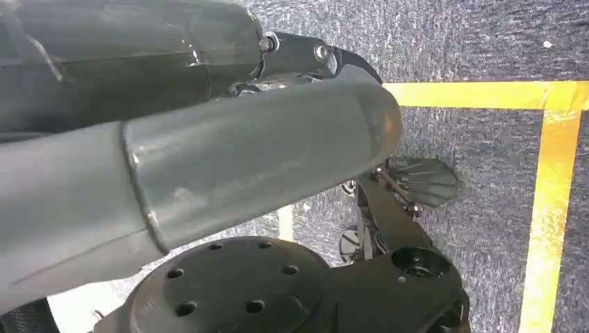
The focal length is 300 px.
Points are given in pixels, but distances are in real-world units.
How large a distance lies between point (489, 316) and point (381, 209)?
0.417 meters

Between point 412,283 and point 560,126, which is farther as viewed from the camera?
point 560,126

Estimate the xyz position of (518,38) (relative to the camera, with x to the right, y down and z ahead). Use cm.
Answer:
(35.6, -21.1, 47.8)

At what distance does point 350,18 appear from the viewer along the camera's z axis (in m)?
0.615

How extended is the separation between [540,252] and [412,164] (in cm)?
26.7

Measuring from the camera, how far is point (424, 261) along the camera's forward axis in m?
0.277

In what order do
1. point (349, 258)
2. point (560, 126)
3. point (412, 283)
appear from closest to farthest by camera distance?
1. point (412, 283)
2. point (560, 126)
3. point (349, 258)

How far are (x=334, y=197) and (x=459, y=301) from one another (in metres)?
0.524

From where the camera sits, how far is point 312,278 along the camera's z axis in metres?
0.165

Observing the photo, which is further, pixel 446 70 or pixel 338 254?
pixel 338 254

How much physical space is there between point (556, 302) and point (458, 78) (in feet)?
1.450

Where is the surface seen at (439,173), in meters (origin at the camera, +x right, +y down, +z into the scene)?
(0.272, 0.011, 0.577)

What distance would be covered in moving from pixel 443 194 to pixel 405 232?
309mm

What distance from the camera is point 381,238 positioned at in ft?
1.070

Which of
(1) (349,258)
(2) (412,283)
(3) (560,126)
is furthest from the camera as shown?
(1) (349,258)

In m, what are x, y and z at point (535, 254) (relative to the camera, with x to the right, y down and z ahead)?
(0.424, 0.156, 0.530)

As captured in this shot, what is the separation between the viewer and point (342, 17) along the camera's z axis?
0.622 meters

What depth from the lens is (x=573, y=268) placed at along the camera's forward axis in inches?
19.92

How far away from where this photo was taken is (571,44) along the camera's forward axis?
0.448 meters

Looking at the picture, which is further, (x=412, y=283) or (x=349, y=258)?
(x=349, y=258)

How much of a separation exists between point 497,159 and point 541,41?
199 mm

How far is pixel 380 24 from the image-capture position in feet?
1.931

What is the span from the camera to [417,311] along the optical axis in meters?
0.203
